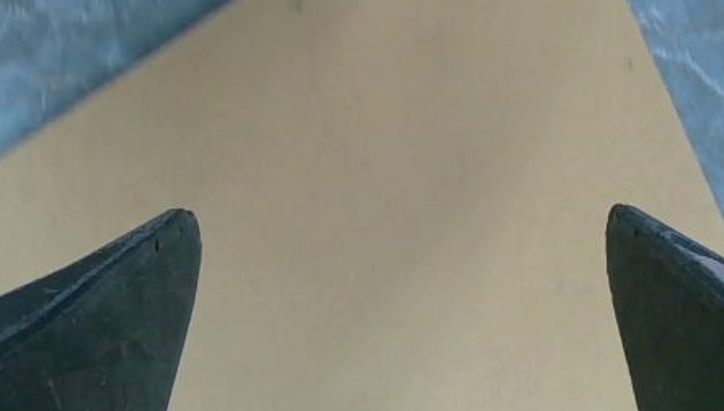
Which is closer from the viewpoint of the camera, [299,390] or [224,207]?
[224,207]

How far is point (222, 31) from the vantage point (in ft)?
0.725

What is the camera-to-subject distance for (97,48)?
0.211m

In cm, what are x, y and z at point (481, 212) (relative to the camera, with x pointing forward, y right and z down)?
(26.9, 4.6, 0.2)

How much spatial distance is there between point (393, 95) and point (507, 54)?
0.162 ft

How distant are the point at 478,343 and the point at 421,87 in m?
0.104

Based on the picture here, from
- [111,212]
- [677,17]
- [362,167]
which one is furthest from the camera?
[677,17]

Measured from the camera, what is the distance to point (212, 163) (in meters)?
0.229

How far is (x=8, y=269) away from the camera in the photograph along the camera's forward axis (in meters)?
0.216

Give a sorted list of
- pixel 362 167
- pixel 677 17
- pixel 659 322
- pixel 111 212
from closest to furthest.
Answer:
pixel 659 322 → pixel 111 212 → pixel 362 167 → pixel 677 17

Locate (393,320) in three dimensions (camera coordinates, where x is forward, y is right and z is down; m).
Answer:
(0.265, 0.012, 0.042)

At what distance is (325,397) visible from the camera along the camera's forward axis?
26.2cm

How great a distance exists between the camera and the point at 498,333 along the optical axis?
284mm

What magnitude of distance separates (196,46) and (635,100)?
0.180 m

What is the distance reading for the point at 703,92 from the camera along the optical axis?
301 millimetres

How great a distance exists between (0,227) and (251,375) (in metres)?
0.093

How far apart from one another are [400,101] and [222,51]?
0.210 ft

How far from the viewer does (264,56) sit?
8.94 inches

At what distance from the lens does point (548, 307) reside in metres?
0.290

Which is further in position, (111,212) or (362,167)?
(362,167)

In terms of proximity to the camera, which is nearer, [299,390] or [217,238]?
[217,238]

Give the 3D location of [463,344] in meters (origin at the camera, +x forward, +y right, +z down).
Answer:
(0.279, 0.040, 0.054)
